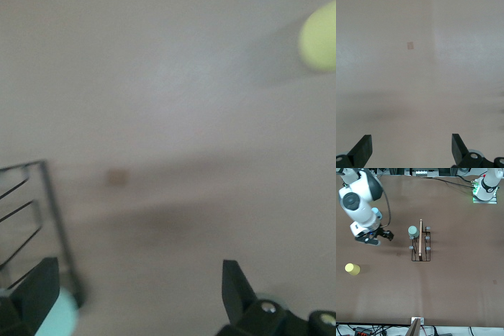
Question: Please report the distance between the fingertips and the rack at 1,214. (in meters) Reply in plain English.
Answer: Approximately 0.329 m.

